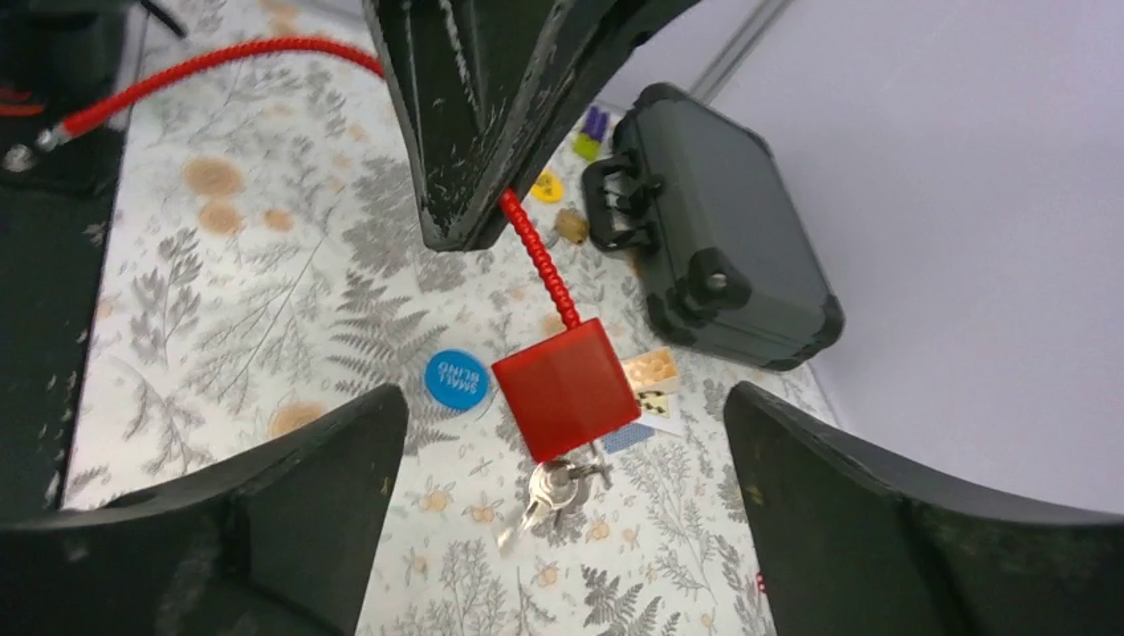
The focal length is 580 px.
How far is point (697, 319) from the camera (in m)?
0.559
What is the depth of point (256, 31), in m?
0.541
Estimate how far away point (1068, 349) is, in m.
0.532
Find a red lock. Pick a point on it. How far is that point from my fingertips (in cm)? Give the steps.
Where the fingertips would meet: pixel (564, 395), depth ≈ 14.9 cm
Red lock: pixel (563, 383), depth ≈ 16.0 cm
Forward = object depth - fingertip depth = 16.0 - 14.9 = 1.1 cm
Right of the fingertips ≈ 0.0 cm
Down from the fingertips ≈ -0.2 cm
Distance = √(forward² + right² + down²) = √(1.1² + 0.0² + (-0.2)²) = 1.1 cm
